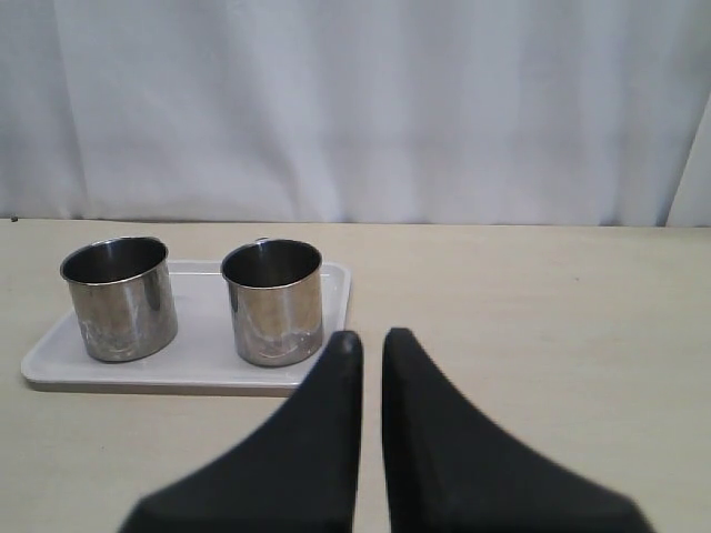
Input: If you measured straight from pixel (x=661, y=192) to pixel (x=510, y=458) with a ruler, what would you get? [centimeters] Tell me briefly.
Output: Going straight from pixel (x=661, y=192) to pixel (x=510, y=458) covers 73 centimeters.
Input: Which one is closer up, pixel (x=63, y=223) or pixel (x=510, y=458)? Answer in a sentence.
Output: Of pixel (x=63, y=223) and pixel (x=510, y=458), the one in front from the camera's view is pixel (x=510, y=458).
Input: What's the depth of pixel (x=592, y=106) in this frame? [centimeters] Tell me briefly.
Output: The camera is separated from pixel (x=592, y=106) by 64 centimeters.
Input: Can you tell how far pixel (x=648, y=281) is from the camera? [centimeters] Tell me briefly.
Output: The depth at pixel (x=648, y=281) is 59 centimeters.
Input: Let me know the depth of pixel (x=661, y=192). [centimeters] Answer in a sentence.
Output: The distance from the camera to pixel (x=661, y=192) comes out to 69 centimeters.
